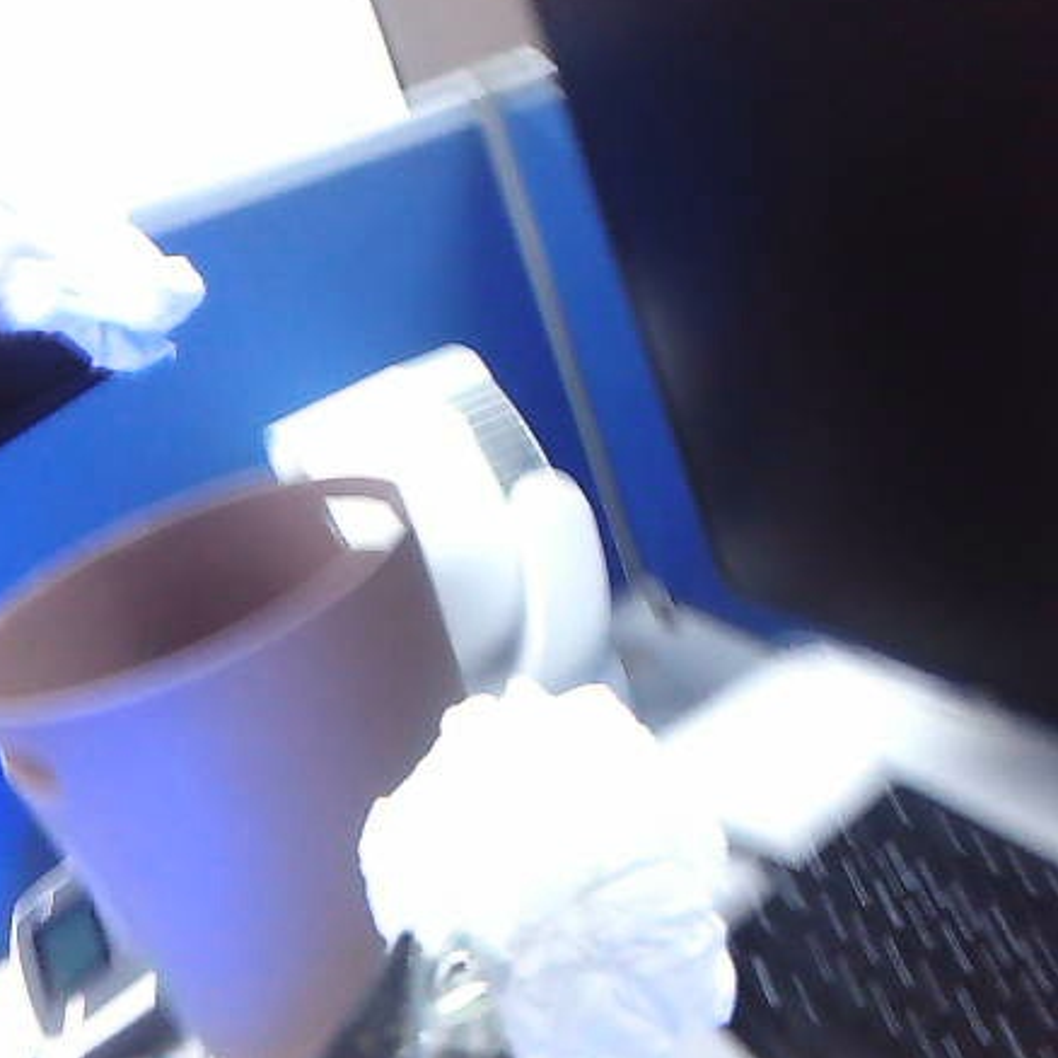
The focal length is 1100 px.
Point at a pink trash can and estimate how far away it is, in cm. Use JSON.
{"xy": [206, 764], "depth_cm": 39.5}
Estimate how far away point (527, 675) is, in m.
0.682
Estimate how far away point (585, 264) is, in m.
0.881
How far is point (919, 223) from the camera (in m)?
0.353
